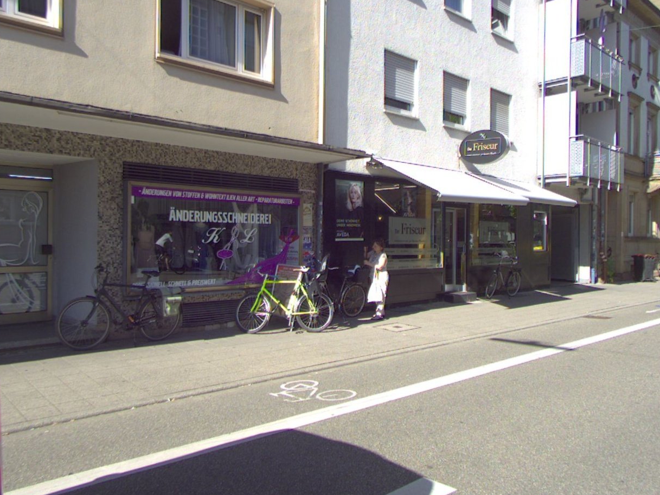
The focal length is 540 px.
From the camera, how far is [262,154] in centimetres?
949

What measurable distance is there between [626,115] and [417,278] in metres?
14.5

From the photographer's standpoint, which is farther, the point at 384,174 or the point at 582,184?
the point at 582,184

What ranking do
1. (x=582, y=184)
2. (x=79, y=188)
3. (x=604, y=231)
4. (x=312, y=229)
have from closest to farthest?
(x=79, y=188)
(x=312, y=229)
(x=582, y=184)
(x=604, y=231)

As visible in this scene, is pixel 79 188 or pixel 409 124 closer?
pixel 79 188

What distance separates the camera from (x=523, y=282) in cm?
1536

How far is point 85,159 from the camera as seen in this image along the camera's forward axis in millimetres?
7630

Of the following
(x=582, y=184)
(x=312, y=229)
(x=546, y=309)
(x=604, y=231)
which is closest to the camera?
(x=312, y=229)

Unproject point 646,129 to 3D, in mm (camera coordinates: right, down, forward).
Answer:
(13120, -4735, 23490)

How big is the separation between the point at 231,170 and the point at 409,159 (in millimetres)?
4630

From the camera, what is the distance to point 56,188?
8.21m

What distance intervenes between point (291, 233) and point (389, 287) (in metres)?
2.27

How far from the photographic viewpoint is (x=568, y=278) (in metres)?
20.7

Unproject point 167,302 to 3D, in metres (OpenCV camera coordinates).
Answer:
(-2.32, 0.76, 7.51)

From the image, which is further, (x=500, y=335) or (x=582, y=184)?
(x=582, y=184)

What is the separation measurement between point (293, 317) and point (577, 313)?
7131 millimetres

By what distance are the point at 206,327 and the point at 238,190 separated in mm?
2258

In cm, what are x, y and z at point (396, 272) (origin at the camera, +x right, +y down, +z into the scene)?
(143, 53, 1199)

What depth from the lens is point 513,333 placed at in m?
9.67

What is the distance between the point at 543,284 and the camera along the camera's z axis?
1716cm

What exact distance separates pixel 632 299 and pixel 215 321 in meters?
12.0

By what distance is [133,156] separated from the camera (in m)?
7.79

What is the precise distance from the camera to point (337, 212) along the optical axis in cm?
1059
